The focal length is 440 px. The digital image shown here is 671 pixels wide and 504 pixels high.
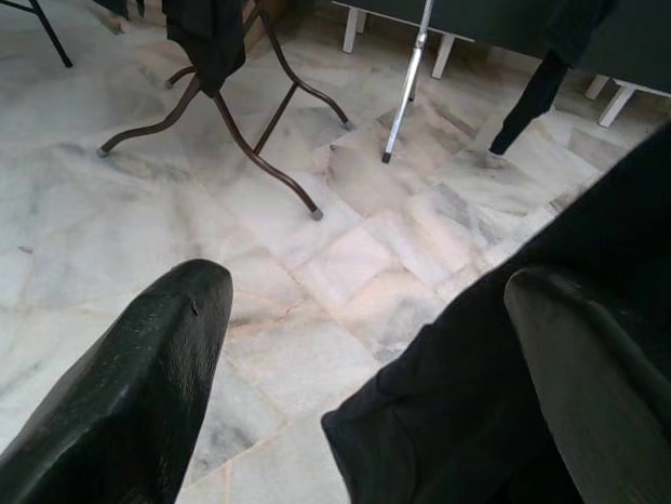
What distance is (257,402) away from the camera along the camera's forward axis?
30.05 inches

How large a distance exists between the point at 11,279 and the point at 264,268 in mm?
475

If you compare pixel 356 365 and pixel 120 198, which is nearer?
pixel 356 365

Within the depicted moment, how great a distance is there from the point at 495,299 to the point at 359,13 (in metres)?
1.798

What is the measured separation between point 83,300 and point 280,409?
1.400 ft

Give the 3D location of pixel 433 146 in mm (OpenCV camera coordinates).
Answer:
(308, -328, 1358)

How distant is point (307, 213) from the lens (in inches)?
42.33

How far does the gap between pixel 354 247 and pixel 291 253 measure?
0.154 m

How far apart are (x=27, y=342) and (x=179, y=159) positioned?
55.5 cm

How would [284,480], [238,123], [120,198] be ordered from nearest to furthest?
[284,480] → [120,198] → [238,123]

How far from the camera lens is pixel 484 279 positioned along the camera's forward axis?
11.2cm

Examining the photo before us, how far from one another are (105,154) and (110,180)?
3.48 inches

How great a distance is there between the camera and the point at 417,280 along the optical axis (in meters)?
1.004

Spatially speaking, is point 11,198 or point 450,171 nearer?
point 11,198

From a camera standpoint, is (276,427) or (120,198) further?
(120,198)

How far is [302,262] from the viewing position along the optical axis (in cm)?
97.6

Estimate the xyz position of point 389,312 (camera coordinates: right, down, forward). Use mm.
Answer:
(116, 129, 934)

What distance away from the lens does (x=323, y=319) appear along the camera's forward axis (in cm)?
89.3

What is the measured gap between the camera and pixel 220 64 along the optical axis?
62.3 cm

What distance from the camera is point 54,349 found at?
2.488 ft

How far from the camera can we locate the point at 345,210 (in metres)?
1.107

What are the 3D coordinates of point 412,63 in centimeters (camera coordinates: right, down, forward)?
(21.4, -52.3, 120.9)

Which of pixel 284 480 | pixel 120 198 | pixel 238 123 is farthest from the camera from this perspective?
pixel 238 123
